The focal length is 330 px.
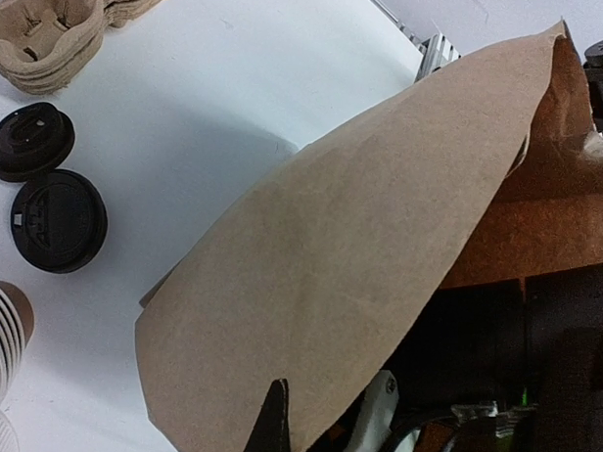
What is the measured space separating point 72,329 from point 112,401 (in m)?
0.083

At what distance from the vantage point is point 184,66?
0.330m

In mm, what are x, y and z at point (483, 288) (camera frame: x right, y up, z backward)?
(74, -25, -121)

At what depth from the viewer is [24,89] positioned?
20.2 centimetres

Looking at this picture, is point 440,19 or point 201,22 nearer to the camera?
point 201,22

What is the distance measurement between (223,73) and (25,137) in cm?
22.9

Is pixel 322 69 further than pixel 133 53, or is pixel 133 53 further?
pixel 322 69

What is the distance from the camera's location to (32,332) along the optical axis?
0.754ft

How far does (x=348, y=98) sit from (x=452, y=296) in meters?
0.390

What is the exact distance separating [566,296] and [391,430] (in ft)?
0.309

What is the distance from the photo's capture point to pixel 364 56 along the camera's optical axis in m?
0.479

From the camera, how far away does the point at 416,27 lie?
0.573 m

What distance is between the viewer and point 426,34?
1.903ft

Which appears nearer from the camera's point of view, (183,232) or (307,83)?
(183,232)

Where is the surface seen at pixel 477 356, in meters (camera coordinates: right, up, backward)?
(0.064, -0.048, -0.104)

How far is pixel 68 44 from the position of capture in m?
0.195

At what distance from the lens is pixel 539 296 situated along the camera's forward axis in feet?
0.308
